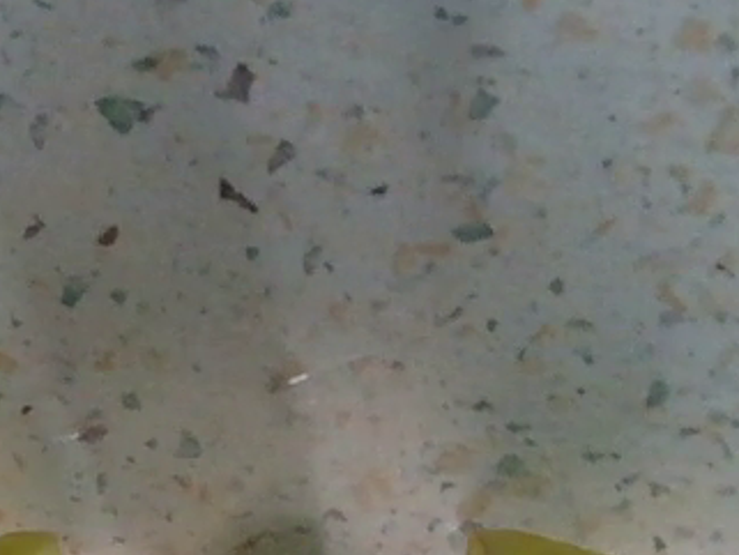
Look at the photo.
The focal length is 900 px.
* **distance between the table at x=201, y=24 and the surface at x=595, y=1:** 3.0 cm
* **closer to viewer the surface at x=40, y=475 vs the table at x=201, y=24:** The table at x=201, y=24
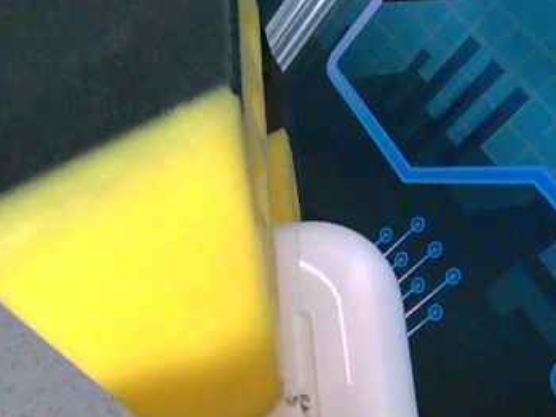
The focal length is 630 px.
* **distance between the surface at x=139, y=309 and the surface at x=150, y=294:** 0.2 cm
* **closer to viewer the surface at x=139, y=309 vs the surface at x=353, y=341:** The surface at x=139, y=309
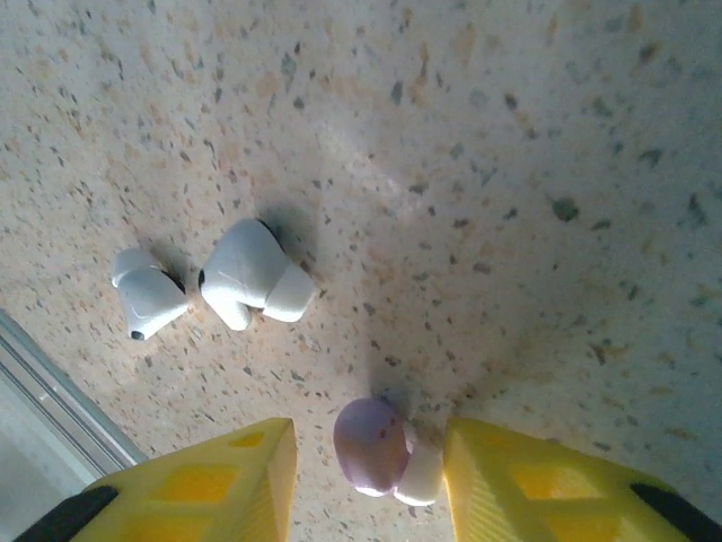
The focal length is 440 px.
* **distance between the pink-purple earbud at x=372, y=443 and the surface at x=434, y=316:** 3.0 cm
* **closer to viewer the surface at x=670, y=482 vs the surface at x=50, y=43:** The surface at x=670, y=482
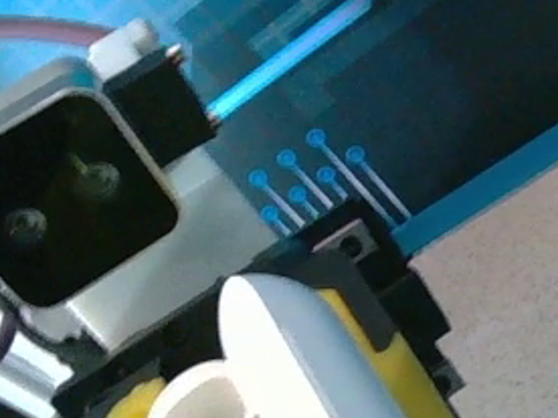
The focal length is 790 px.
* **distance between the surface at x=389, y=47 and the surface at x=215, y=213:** 54.5 cm
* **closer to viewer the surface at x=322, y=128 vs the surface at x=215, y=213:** The surface at x=215, y=213
